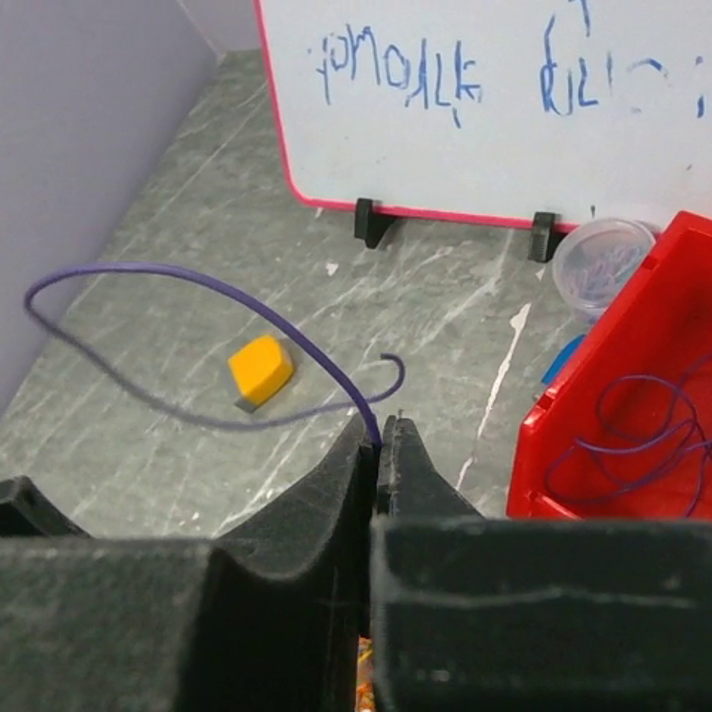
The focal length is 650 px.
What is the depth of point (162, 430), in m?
0.538
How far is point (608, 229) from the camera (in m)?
0.378
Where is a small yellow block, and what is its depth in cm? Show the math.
Location: (261, 367)
Endpoints: (237, 387), (285, 351)
Size in the image = √((285 - 237)² + (387 - 351)²) = 60 px
Real size ≈ 4.6 cm
Depth = focal length · real size / size in the image = 650 · 4.6 / 60 = 49.8 cm
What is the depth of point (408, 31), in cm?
42.2
